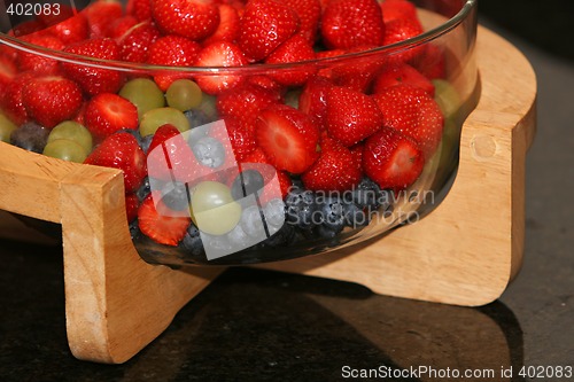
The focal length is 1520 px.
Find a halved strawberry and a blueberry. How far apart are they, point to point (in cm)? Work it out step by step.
Halved strawberry: pixel (412, 115), depth ~ 61.2 cm
Blueberry: pixel (300, 208), depth ~ 59.4 cm
Gap across the image ~ 5.9 cm
Depth gap = 61.2 - 59.4 = 1.8 cm
Total distance = sqrt(gap across the image**2 + depth gap**2) = sqrt(5.9**2 + 1.8**2) = 6.2 cm
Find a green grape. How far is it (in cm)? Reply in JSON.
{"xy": [215, 208], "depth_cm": 58.3}
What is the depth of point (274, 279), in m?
0.695
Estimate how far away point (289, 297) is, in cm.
67.9
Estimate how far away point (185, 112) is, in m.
0.589
